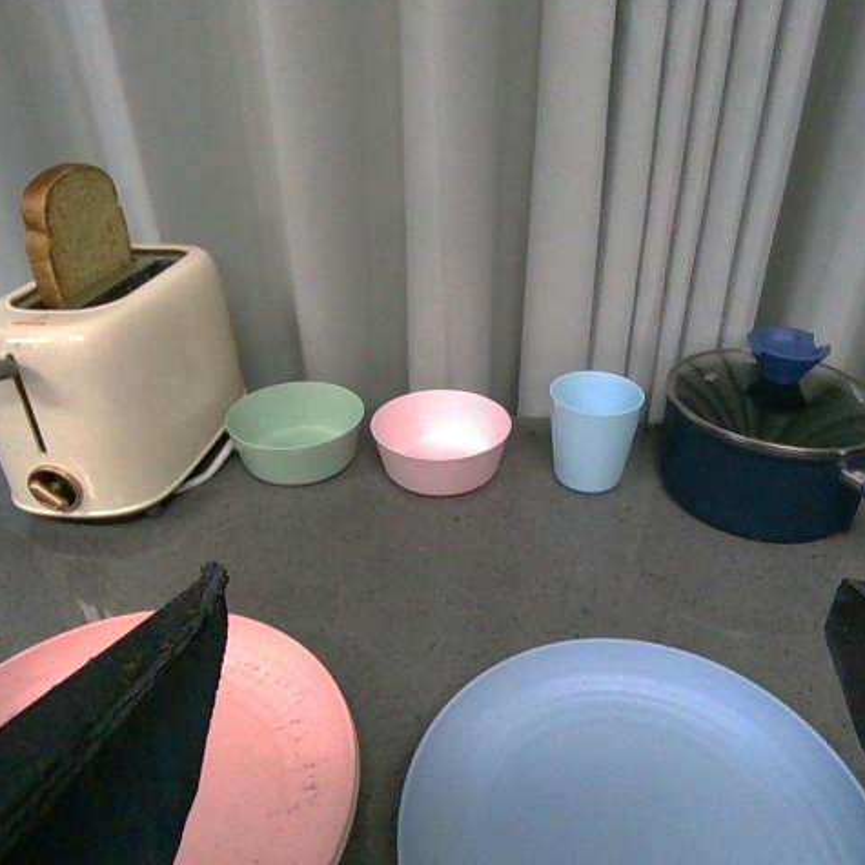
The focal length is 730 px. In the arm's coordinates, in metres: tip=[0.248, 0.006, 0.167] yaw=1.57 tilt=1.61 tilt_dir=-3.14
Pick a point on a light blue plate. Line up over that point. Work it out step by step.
Light blue plate: at (590, 751)
Spot straight below the gripper: below the picture
Offset right in the picture ≈ 0.052 m
Offset up in the picture ≈ 0.184 m
Picture right, in the arm's axes = (cos(yaw), sin(yaw)) = (cos(1.57), sin(1.57)) = (0.001, 1.000)
Picture up, in the arm's axes = (-sin(yaw), cos(yaw)) = (-1.000, 0.001)
Move = offset right × picture right + offset up × picture up = 0.052 × (0.001, 1.000) + 0.184 × (-1.000, 0.001) = (-0.184, 0.052) m
Goal = tip + move = (0.248, 0.006) + (-0.184, 0.052) = (0.064, 0.058) m
Distance to move = √((-0.184)² + 0.052²) = 0.191 m
Lined up before moving (within 0.02 m)? 0.191 ≥ 0.02, so no
